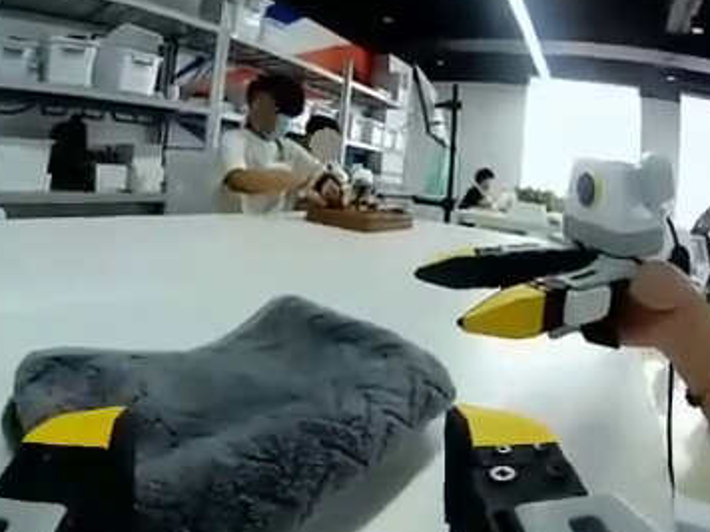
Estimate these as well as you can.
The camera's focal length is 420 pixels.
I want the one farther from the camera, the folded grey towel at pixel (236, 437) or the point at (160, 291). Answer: The point at (160, 291)
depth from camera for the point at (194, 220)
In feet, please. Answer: 3.7 ft
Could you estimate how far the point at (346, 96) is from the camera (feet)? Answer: 11.7 ft
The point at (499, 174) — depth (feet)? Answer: 18.4 ft
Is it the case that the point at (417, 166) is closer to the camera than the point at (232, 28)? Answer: Nope
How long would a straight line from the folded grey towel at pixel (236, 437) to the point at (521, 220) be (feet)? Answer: 10.8 ft
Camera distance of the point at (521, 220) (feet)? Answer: 10.3 ft
